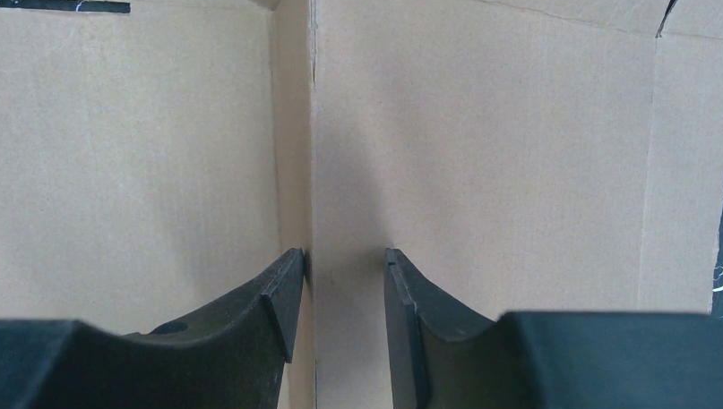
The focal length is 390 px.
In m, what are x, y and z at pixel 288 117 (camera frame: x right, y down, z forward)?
(-0.032, -0.037, 0.168)

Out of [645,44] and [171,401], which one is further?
[645,44]

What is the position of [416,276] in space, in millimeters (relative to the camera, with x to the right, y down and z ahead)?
(15, 20, 108)

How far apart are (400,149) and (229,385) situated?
10.5 cm

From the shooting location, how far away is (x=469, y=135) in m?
0.157

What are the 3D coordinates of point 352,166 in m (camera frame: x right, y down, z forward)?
(-0.003, -0.014, 0.141)

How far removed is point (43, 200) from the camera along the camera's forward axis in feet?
0.568

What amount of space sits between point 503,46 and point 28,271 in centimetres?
23.2

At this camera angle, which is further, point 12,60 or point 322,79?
point 12,60

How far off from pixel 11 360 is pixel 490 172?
0.518ft

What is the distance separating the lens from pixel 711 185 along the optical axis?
222mm

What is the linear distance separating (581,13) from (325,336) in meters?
0.175

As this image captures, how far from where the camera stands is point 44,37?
0.535ft

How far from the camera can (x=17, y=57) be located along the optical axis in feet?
0.533

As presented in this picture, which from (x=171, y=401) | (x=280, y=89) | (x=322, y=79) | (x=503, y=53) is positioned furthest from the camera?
(x=280, y=89)

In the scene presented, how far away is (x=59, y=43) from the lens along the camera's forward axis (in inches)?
6.47

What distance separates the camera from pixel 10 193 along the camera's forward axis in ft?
0.558

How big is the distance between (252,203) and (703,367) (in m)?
0.179

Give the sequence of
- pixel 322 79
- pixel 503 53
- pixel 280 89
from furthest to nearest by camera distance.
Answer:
pixel 280 89
pixel 503 53
pixel 322 79

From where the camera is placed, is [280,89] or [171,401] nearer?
[171,401]

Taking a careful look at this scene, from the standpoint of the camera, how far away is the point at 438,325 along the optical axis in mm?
73

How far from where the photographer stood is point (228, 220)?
189 mm

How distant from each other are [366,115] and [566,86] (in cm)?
9.6
